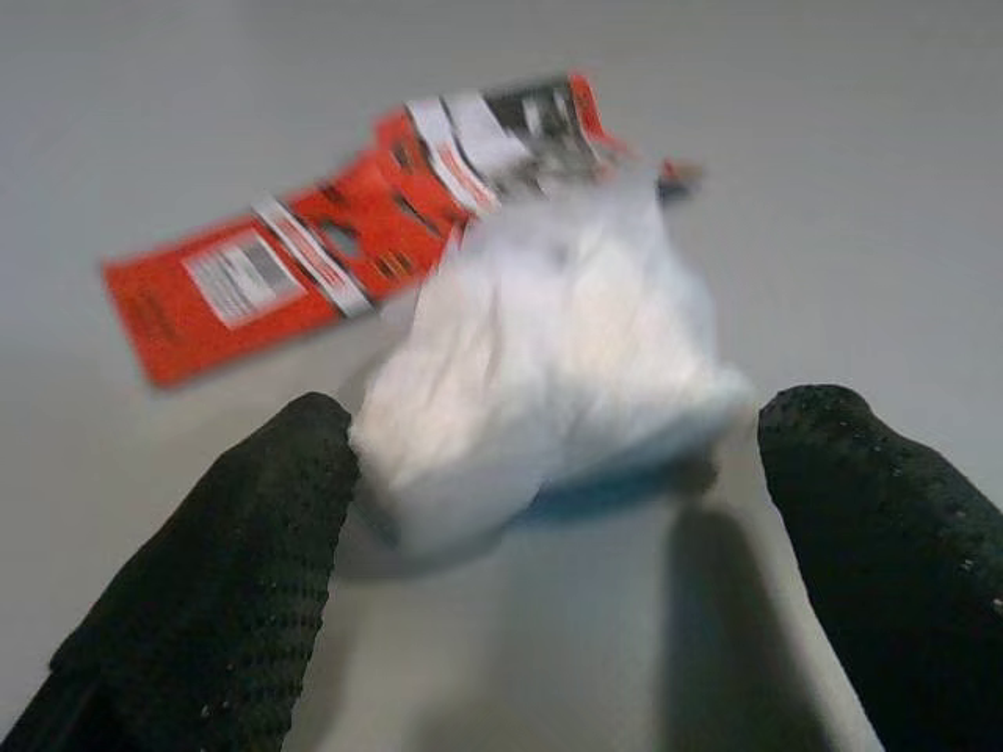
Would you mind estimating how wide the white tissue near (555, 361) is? It measures about 62 mm.
